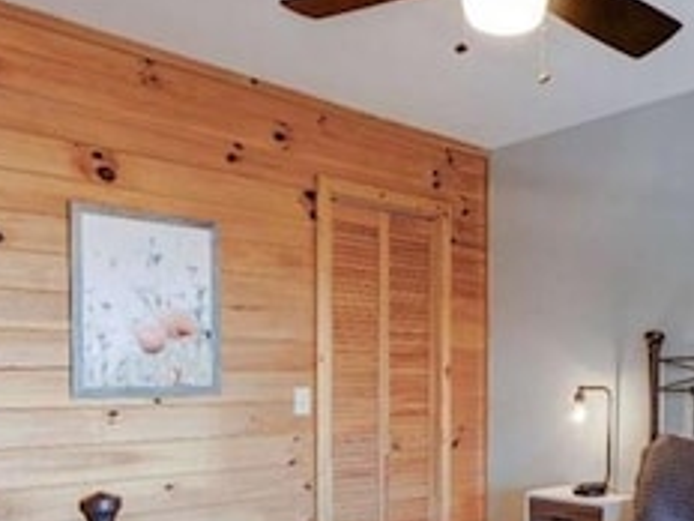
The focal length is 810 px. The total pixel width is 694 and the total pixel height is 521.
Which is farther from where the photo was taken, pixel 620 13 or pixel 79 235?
pixel 79 235

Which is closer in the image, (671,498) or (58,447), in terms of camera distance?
(671,498)

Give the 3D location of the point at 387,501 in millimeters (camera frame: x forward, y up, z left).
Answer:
(3848, -1164, -203)

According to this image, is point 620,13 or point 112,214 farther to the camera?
point 112,214

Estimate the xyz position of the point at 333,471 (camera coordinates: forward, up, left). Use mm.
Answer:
(3687, -963, 45)

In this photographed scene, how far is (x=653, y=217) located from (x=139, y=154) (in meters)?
2.11

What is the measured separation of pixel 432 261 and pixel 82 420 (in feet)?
6.03

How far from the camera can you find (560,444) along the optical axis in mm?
3791

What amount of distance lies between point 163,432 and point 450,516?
1577mm

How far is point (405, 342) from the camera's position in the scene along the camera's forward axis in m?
4.04

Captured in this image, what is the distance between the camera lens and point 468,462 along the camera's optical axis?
4182mm

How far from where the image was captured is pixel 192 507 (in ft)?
10.8

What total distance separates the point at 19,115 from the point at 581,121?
91.1 inches

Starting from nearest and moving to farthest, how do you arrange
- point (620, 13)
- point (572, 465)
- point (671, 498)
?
point (620, 13)
point (671, 498)
point (572, 465)

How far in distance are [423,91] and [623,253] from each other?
114 cm

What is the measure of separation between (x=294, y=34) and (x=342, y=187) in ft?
2.86

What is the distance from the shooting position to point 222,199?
3.53 metres

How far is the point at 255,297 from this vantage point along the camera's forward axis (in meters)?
3.57

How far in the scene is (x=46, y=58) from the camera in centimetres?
323

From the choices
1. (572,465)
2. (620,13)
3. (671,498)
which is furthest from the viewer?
(572,465)

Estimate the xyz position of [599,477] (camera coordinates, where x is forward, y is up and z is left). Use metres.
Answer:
(3.57, -1.02, -1.18)

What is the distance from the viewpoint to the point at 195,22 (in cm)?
318

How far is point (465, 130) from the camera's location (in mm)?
4166
